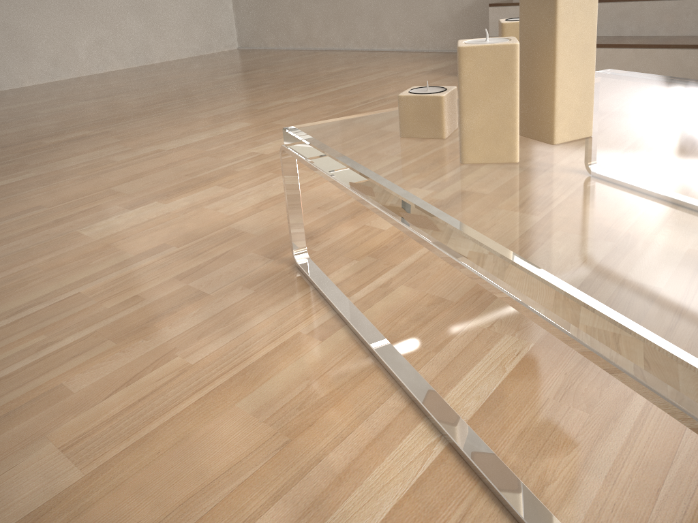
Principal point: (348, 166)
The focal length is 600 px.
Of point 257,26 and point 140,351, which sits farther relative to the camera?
point 257,26

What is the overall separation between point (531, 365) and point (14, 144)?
2.03 metres

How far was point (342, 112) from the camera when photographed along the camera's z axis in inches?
86.2

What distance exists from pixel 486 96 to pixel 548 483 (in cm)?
39

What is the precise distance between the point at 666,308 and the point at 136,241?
103cm

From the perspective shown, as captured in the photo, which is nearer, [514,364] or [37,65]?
[514,364]

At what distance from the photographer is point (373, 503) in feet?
1.82

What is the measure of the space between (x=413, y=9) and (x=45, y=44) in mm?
2284

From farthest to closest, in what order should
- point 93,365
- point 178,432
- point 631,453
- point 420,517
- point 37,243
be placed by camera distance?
1. point 37,243
2. point 93,365
3. point 178,432
4. point 631,453
5. point 420,517

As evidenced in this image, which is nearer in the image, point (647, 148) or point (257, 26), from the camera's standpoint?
point (647, 148)

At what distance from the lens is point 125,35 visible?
408cm

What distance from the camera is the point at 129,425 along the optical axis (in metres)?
0.68

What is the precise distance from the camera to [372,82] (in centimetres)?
277

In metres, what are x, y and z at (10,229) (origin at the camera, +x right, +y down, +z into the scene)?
(-0.75, 0.14, 1.32)

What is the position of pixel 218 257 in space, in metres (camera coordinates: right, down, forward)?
(-0.24, 0.17, 1.10)

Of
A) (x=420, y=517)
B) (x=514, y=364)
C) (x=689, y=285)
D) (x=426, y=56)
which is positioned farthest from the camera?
(x=426, y=56)

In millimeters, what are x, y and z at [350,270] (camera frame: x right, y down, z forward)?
(2, 176, 1003)

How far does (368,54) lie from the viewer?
3.75 metres

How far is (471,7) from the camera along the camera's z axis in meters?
3.40

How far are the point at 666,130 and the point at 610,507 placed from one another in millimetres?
452

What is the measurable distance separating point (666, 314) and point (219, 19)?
4609 millimetres

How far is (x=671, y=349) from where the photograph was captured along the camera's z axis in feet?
1.12

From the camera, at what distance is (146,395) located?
733 mm
